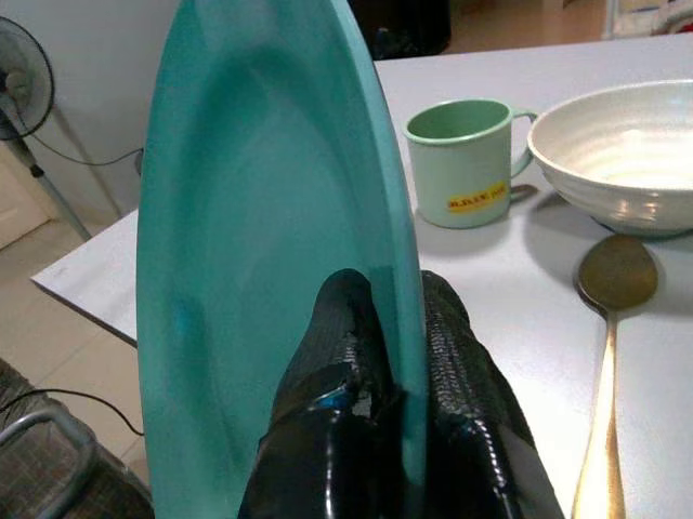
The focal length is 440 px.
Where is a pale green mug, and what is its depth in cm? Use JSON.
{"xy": [466, 159], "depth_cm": 34.2}
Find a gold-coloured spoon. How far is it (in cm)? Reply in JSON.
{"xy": [611, 313], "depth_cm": 27.3}
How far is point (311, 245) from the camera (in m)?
0.125
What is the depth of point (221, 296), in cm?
18.7
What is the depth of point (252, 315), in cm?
16.5
